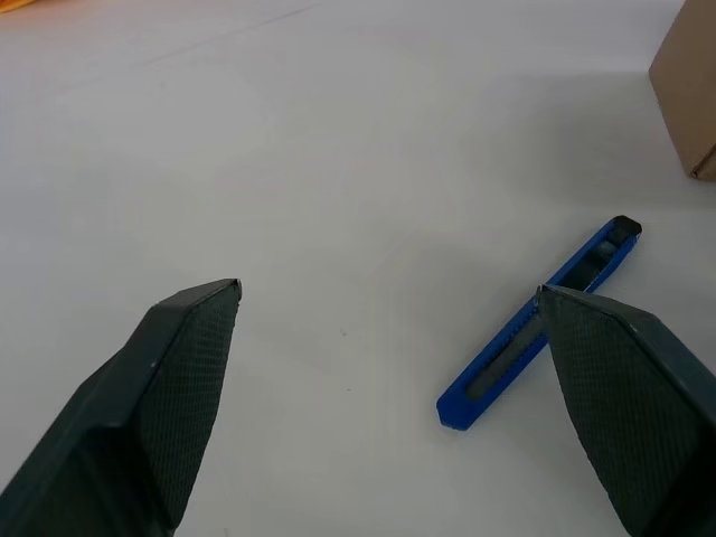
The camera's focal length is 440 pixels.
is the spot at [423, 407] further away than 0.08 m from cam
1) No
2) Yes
2
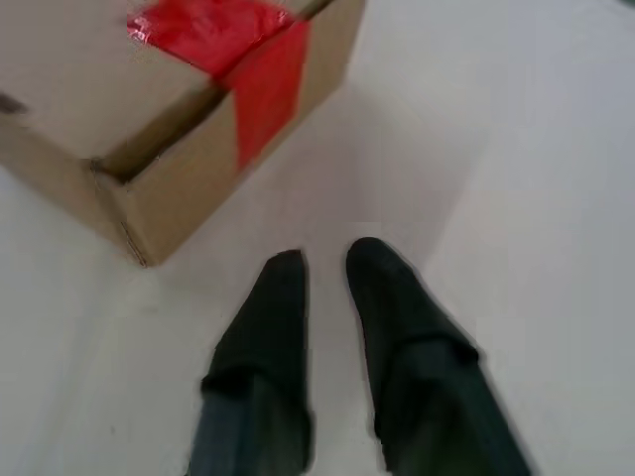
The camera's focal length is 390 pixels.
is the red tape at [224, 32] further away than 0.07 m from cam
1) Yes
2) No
1
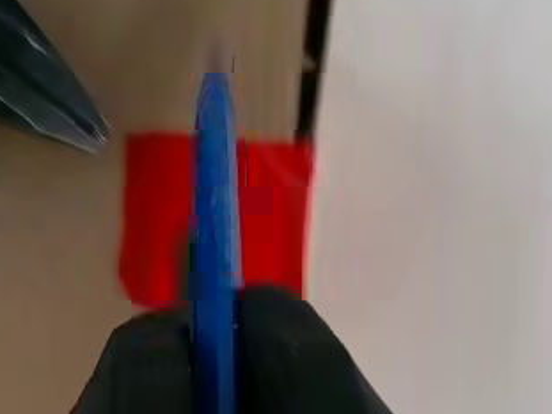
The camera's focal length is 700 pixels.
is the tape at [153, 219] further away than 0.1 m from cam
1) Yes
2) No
1
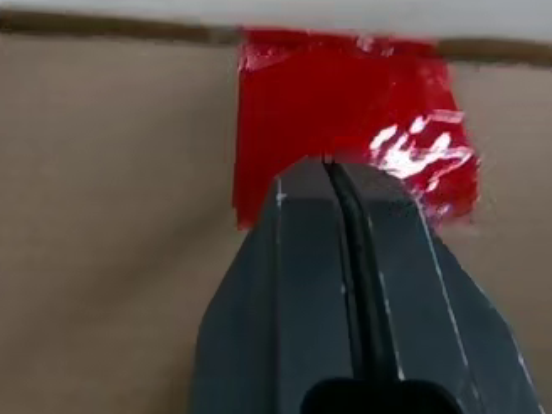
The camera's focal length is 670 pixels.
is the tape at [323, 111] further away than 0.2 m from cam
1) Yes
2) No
2
